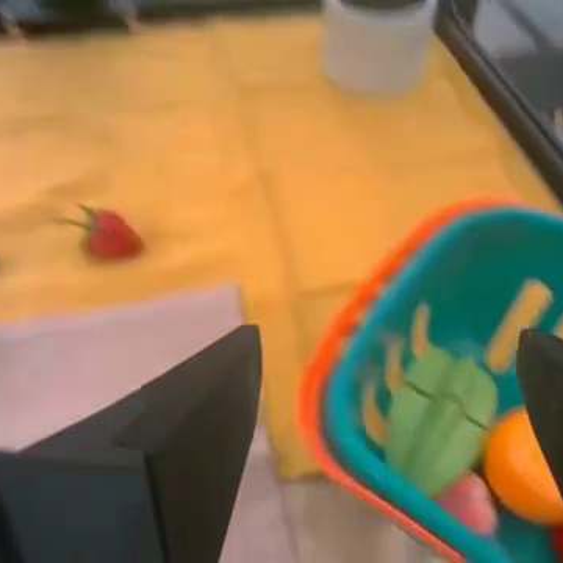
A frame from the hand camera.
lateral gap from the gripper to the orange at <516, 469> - right: 7.2 cm
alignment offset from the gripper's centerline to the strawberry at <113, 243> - left: 15.5 cm / down: 3.8 cm
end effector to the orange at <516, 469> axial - 9.2 cm
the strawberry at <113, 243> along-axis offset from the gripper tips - 21.9 cm
